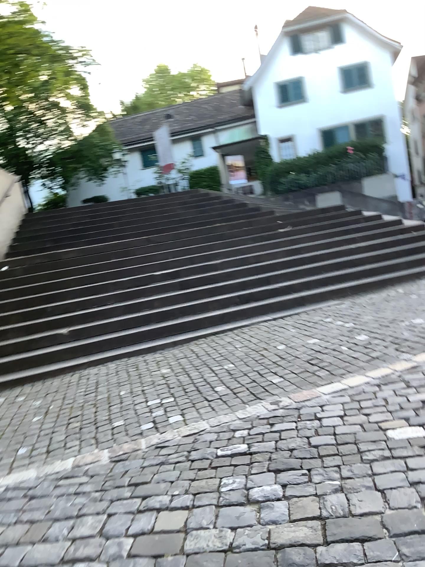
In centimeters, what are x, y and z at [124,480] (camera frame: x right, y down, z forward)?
(-50, 117, 272)

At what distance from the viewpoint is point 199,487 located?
8.14 feet

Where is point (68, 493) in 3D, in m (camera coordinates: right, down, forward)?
(-0.82, 1.24, 2.71)

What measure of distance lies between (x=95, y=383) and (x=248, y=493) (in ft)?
8.93

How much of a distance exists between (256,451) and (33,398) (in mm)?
2737

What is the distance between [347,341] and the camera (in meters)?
4.55

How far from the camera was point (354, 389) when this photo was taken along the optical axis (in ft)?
11.1

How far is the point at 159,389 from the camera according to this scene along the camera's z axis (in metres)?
4.18

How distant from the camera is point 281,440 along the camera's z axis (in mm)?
2822

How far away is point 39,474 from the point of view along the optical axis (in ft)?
9.98

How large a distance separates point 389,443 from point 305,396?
96cm

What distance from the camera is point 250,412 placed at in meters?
3.36

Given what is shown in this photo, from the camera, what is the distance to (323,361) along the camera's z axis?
4.14m

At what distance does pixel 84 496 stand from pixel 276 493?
3.65 feet

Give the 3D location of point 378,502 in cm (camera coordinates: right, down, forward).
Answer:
(72, 98, 205)

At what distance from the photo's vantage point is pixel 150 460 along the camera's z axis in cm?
291
